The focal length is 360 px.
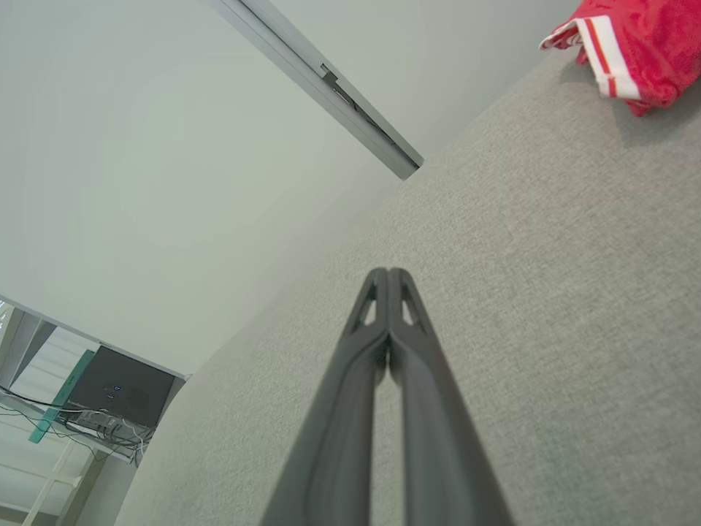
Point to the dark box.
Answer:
(121, 388)

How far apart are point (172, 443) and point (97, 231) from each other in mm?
579

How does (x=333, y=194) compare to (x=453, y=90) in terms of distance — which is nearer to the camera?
(x=453, y=90)

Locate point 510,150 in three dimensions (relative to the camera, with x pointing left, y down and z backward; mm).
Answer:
(-133, -94, -284)

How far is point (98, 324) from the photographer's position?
1.110m

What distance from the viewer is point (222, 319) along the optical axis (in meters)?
1.068

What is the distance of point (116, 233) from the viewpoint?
886 millimetres

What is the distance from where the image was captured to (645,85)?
0.162 meters

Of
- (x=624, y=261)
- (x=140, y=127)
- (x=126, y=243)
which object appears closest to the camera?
(x=624, y=261)

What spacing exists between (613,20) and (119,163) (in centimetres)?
85.2

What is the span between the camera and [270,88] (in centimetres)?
65.5

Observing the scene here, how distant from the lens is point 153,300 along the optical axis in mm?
1030

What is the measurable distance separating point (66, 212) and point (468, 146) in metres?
0.900

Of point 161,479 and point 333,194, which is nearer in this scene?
point 161,479

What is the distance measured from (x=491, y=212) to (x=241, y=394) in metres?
0.345

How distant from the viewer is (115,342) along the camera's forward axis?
3.818 ft

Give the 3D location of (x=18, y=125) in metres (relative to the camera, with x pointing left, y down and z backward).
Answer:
(0.632, -0.263, -0.723)

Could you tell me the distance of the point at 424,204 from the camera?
1.135 feet
